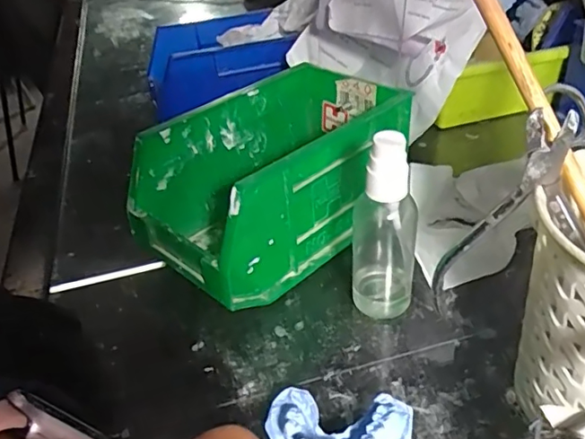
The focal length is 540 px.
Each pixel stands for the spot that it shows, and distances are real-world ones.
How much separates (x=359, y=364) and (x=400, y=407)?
1.92 inches

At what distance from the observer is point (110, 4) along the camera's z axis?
3.311 ft

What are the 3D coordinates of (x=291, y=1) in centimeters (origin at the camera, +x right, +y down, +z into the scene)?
(-0.1, -19.9, 49.7)

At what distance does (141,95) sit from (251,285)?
36.6cm

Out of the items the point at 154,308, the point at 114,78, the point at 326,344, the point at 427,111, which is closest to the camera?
the point at 326,344

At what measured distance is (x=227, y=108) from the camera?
0.363 m

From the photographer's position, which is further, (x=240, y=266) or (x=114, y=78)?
(x=114, y=78)

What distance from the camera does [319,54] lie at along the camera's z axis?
1.379 feet

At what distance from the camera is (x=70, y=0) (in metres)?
1.074

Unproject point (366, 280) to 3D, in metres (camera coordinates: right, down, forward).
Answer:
(0.045, 0.037, 0.322)

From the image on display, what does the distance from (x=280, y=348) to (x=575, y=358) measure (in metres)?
0.149

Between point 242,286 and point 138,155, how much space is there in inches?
4.13

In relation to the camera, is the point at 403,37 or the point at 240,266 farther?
the point at 403,37

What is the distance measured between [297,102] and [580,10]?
0.253 metres

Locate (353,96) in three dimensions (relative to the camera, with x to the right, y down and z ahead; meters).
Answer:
(0.043, -0.087, 0.384)

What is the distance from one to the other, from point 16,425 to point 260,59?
36.0 centimetres

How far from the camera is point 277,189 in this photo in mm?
297

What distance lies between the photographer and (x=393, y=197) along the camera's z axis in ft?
0.891

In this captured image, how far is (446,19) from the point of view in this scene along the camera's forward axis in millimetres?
337

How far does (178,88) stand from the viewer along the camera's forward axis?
1.581ft

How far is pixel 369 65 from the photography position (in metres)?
0.423

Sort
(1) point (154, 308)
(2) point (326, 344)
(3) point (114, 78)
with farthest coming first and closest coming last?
(3) point (114, 78), (1) point (154, 308), (2) point (326, 344)

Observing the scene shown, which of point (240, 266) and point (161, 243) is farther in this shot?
point (161, 243)
